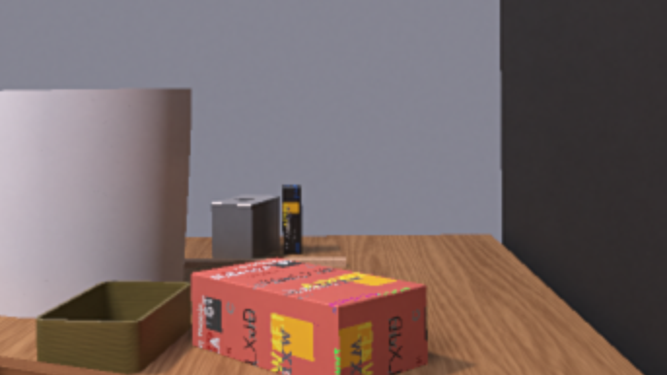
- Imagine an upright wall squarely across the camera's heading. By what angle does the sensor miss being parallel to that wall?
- 6 degrees
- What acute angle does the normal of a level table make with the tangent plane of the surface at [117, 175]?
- 4 degrees
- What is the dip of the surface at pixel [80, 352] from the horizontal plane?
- 90 degrees
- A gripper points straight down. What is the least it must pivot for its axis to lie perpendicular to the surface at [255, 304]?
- 90 degrees
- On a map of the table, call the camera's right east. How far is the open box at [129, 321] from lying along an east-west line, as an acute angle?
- 83 degrees
